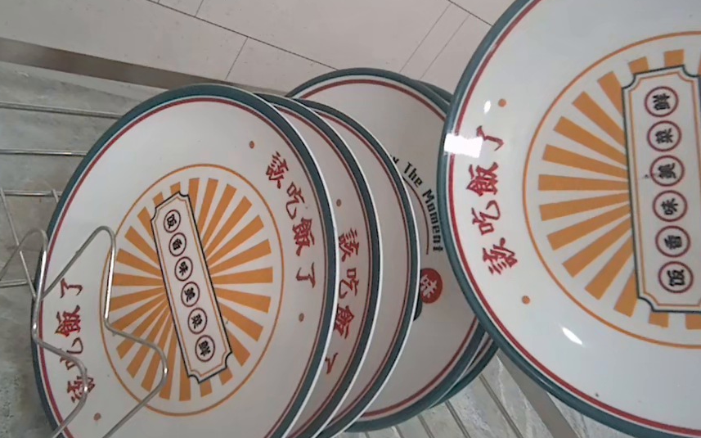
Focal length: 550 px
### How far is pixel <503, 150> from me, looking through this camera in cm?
27.1 cm

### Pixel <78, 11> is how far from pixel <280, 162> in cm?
31.9 cm

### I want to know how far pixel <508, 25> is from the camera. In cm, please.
26.0 cm

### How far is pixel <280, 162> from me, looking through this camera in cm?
25.0 cm

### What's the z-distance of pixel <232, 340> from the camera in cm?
25.0 cm

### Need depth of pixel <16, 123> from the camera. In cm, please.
38.6 cm

